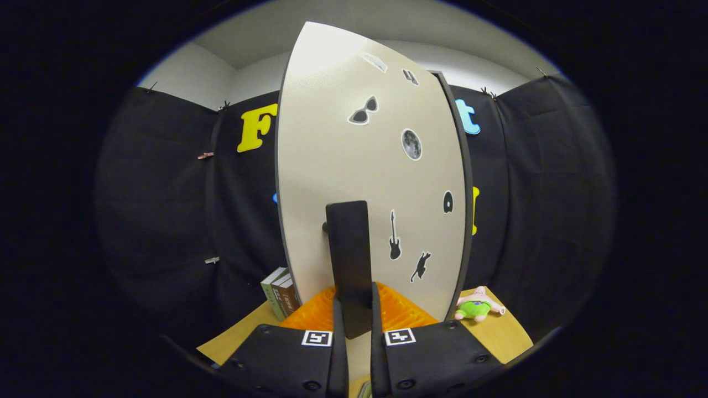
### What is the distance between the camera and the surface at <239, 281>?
751 millimeters.

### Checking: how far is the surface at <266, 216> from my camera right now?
738 millimeters.

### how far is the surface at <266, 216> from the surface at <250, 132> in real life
473 millimeters.

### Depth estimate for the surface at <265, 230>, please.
740 millimeters.

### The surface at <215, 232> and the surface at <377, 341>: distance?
1007 millimeters.

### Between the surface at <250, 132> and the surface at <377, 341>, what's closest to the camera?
The surface at <377, 341>.

